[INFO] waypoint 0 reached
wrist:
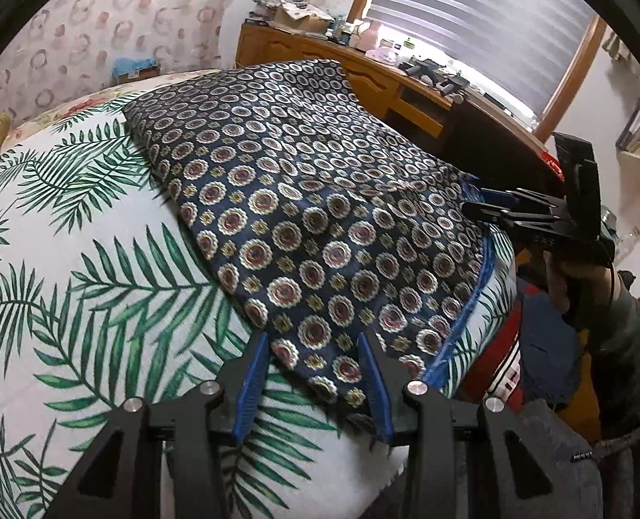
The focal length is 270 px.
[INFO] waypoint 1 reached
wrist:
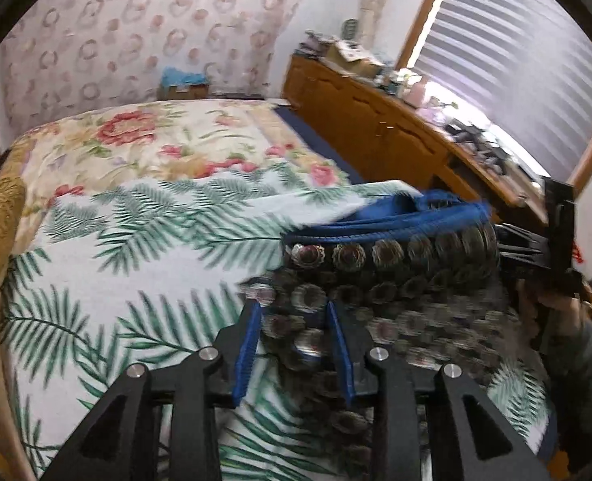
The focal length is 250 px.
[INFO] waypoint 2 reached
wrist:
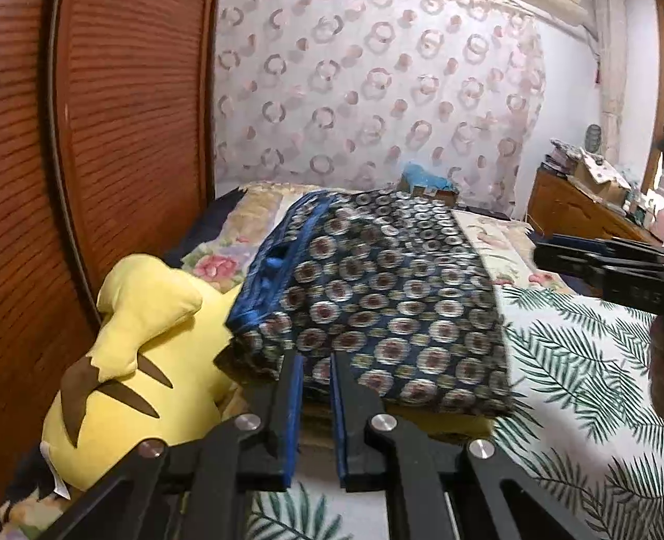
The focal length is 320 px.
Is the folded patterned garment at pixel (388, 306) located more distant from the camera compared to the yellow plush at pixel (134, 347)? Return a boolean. False
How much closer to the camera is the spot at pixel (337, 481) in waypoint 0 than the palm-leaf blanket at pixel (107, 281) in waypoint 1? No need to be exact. 0.05 metres
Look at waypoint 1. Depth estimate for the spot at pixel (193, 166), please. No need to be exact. 0.68 metres
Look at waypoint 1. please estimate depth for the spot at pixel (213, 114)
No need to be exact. 0.97 metres
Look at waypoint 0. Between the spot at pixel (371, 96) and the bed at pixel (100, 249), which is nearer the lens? The bed at pixel (100, 249)
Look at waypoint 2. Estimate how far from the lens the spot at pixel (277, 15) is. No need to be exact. 1.50 metres
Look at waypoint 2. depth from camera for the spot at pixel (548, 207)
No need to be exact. 1.86 metres
